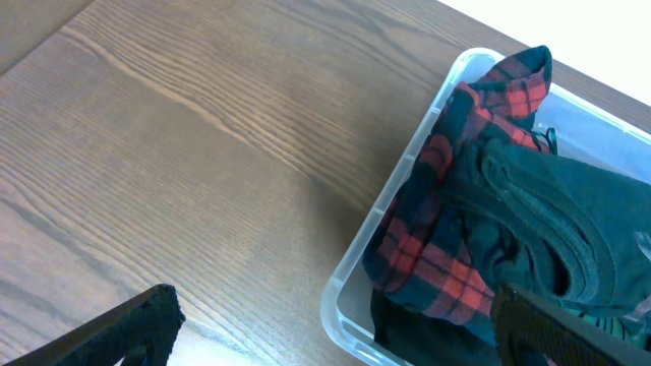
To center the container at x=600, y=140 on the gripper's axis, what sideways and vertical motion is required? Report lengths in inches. Right 9.7 inches; down 0.9 inches.
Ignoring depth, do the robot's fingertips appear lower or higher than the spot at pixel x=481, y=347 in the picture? Higher.
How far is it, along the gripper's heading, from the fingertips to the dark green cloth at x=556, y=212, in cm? 11.1 centimeters.
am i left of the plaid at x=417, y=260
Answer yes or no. Yes.
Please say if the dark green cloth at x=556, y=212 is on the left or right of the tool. Right.
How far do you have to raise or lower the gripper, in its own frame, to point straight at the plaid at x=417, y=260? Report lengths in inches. Down 3.3 inches.
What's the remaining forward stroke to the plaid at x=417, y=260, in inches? 4.7 inches.
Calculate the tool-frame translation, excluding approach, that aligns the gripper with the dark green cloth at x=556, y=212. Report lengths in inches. Right 5.8 inches; down 1.5 inches.
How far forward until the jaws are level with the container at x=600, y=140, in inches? 8.4 inches.
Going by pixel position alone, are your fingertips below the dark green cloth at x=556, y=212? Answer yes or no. Yes.
